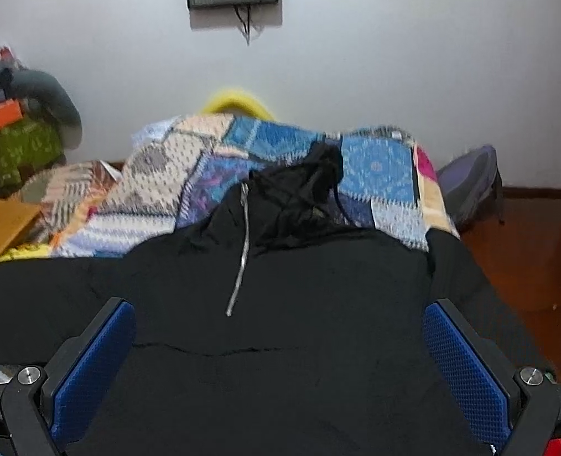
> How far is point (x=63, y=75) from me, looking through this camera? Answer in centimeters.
138.6cm
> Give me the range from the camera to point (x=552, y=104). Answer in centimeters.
137.8cm
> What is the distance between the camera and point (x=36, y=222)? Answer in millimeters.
760mm
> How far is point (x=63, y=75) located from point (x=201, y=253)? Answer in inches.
61.9in
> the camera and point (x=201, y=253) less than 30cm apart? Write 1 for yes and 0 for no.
0
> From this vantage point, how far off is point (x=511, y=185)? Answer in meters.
1.683m
